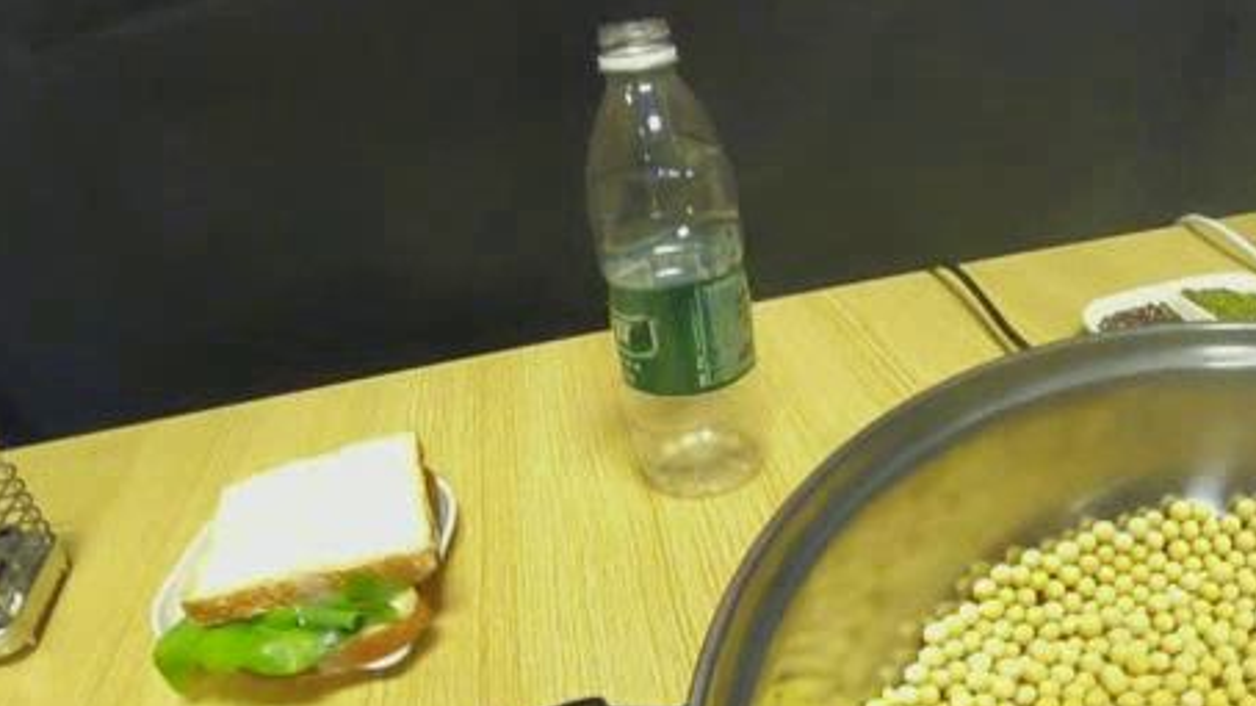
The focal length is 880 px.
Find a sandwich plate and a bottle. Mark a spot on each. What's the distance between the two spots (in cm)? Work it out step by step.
Sandwich plate: pixel (391, 660), depth ≈ 31.8 cm
Bottle: pixel (662, 189), depth ≈ 31.9 cm
Gap in the image plane ≈ 22.9 cm
Depth gap = 31.9 - 31.8 = 0.1 cm
Total distance = √(gap in the image plane² + depth gap²) = √(22.9² + 0.1²) = 22.9 cm
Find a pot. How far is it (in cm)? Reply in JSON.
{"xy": [1030, 458], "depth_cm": 21.6}
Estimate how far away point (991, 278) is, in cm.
52.7
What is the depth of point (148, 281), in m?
0.612
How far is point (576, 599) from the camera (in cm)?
34.4
